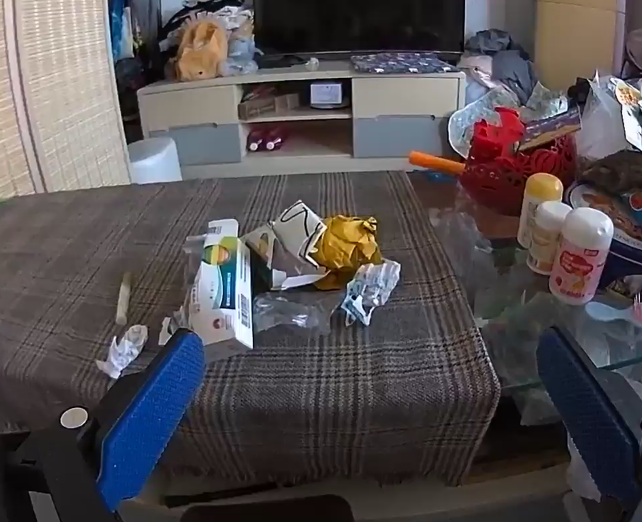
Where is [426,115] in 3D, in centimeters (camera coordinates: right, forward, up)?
(44.7, 163.5, 62.0)

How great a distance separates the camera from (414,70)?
60.02 inches

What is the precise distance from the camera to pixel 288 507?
39.8cm

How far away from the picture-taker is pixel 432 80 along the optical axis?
1547 millimetres

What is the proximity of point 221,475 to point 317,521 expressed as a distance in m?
0.12

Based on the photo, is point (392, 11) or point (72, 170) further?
point (392, 11)

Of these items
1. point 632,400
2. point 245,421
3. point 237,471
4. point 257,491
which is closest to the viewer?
point 632,400

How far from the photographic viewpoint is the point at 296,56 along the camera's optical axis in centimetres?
188.3

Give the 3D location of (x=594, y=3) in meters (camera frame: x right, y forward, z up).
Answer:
(1.223, 1.278, 1.153)

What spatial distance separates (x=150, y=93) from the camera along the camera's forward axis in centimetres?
163.9

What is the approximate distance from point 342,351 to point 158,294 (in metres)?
0.24

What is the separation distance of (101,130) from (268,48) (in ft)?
3.42

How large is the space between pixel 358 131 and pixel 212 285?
145.8 centimetres

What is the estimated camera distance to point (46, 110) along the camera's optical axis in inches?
36.48

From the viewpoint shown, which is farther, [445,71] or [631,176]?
[445,71]

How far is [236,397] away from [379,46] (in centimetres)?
195.1

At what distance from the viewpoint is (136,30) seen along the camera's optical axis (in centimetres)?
184.6

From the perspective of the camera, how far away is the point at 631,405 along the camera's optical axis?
6.3 cm

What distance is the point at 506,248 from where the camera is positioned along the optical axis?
52.7 centimetres

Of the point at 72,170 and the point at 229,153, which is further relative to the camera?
the point at 229,153

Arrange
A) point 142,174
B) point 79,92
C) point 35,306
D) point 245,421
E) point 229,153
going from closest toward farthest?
point 245,421, point 35,306, point 79,92, point 142,174, point 229,153

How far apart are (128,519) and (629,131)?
3.306 ft

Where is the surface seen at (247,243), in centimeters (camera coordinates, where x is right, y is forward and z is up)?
(-8.4, 46.4, 1.9)
